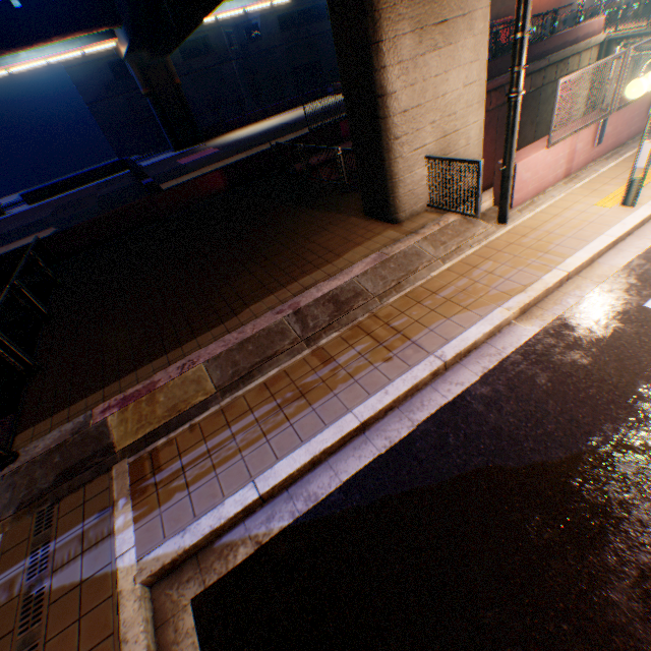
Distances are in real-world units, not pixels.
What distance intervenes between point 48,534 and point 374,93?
8.67 metres

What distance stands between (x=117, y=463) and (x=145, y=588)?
6.01ft

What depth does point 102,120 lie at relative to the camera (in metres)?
35.0

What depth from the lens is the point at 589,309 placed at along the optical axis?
497 cm

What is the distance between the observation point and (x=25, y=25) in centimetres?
1652

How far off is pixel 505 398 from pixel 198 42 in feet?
161

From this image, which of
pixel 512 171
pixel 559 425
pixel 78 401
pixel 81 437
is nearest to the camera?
pixel 559 425

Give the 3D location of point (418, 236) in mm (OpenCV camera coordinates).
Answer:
(2015, -1927, 7047)

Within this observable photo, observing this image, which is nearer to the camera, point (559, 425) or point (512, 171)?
point (559, 425)

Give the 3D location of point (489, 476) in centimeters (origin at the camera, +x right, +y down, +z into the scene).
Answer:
(180, 165, 356)

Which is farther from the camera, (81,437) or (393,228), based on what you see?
(393,228)

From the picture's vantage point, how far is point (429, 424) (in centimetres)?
419

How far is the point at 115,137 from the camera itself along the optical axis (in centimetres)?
3953

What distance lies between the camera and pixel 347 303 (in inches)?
239

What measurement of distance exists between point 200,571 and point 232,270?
6.27 meters

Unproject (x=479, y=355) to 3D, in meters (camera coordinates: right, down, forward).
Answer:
(2.27, 0.44, 4.80)

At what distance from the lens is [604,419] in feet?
12.2

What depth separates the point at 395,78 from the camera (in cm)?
616

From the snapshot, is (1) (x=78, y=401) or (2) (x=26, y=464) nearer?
(2) (x=26, y=464)

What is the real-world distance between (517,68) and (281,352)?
19.8 ft

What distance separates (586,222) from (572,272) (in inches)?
67.3

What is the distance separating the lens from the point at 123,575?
3516 millimetres

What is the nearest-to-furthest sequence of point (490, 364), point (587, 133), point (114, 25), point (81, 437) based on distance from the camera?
point (490, 364) < point (81, 437) < point (587, 133) < point (114, 25)
